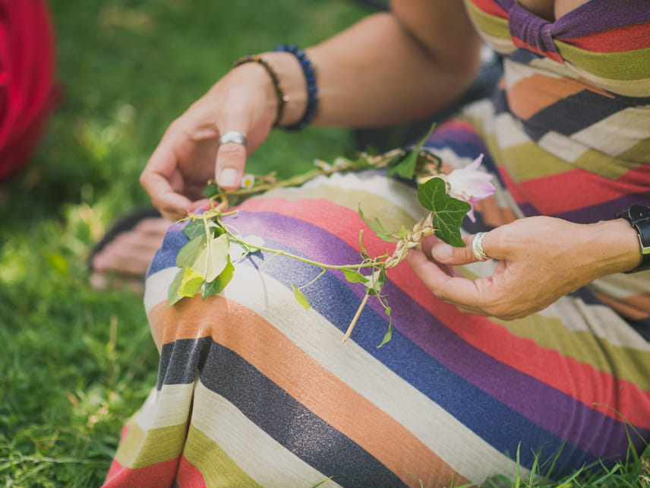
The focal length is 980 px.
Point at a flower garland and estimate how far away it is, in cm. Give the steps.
Pixel: (372, 271)
Edges: (176, 262), (493, 189)
Size in pixels = sqrt((493 - 176)**2 + (262 - 189)**2) = 325 px
Actual size ~ 25.4 cm
Depth = focal length * actual size / size in pixels = 980 * 25.4 / 325 = 76.6 cm
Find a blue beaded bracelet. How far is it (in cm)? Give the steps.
Pixel: (309, 87)
Edges: (298, 47), (307, 125)
Size in pixels = sqrt((307 - 298)**2 + (125 - 47)**2) = 79 px
Actual size ~ 7.6 cm
Depth = focal length * actual size / size in pixels = 980 * 7.6 / 79 = 94.3 cm
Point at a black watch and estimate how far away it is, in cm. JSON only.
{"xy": [647, 236], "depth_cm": 74.4}
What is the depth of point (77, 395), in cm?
97.7
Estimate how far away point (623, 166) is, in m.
0.826
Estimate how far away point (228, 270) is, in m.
0.748
